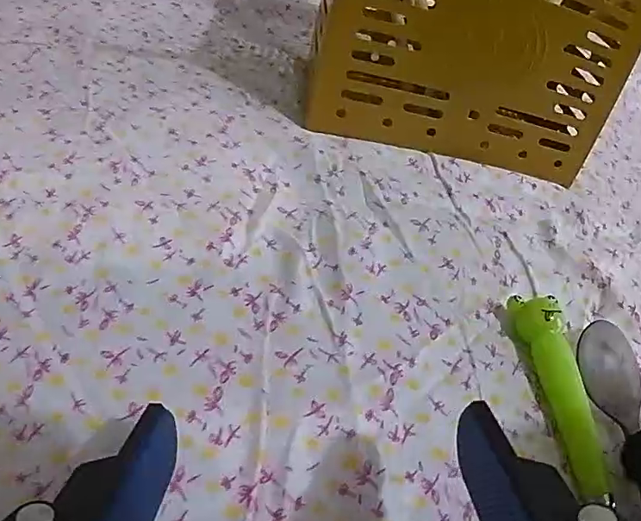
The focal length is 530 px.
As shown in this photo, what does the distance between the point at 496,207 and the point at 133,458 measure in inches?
7.95

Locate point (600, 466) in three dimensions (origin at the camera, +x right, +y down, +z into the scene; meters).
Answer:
(0.094, 0.068, 0.151)

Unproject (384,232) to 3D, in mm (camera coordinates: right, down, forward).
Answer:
(26, -11, 215)

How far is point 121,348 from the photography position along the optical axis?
155 millimetres

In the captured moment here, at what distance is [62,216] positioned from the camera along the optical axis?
0.18 meters

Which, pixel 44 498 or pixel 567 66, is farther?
pixel 567 66

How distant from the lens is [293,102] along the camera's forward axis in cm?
26.8

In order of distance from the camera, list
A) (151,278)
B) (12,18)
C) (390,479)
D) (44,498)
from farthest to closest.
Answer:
1. (12,18)
2. (151,278)
3. (390,479)
4. (44,498)

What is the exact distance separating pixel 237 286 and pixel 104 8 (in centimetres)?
24.6

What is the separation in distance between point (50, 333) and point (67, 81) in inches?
6.12

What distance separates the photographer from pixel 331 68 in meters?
0.23

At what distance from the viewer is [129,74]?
257 millimetres

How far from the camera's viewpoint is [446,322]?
19.0 centimetres

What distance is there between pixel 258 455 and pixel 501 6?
20.3 cm

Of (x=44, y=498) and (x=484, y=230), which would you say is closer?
(x=44, y=498)

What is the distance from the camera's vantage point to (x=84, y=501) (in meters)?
0.08

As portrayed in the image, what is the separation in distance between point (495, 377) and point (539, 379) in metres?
0.02

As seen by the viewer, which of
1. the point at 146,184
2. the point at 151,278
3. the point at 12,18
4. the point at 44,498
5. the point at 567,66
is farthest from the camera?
the point at 12,18

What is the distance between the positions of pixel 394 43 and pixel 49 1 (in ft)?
0.82

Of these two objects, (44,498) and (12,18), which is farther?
(12,18)

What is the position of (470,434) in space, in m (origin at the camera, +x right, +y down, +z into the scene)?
(0.035, 0.039, 0.114)

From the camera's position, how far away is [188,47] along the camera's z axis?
0.29 meters

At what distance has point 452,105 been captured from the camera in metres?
0.24
